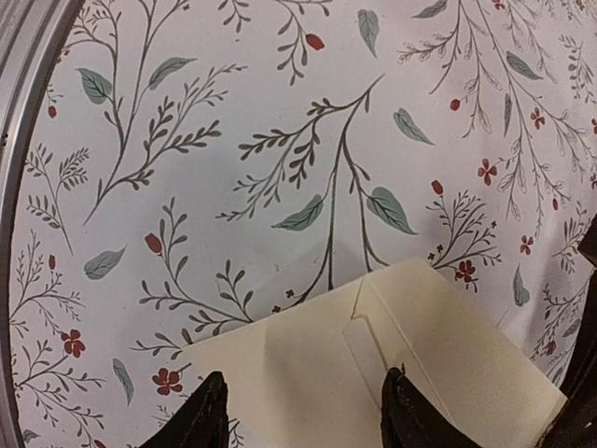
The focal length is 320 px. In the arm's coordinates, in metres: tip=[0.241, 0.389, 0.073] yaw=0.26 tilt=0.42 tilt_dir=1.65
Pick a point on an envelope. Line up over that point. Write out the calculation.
Envelope: pixel (303, 369)
Going straight down, the gripper lands at: (292, 324)
Offset right in the picture ≈ 0.005 m
Offset up in the picture ≈ -0.026 m
Picture right, in the arm's axes = (cos(yaw), sin(yaw)) = (cos(0.26), sin(0.26)) = (0.966, 0.257)
Picture up, in the arm's axes = (-sin(yaw), cos(yaw)) = (-0.257, 0.966)
Move = offset right * picture right + offset up * picture up = 0.005 * (0.966, 0.257) + (-0.026) * (-0.257, 0.966) = (0.012, -0.024) m
Target = tip + move = (0.241, 0.389) + (0.012, -0.024) = (0.253, 0.365) m
Distance to move = sqrt(0.012^2 + (-0.024)^2) = 0.027 m
Lined up already (within 0.02 m)? 0.027 >= 0.02, so no
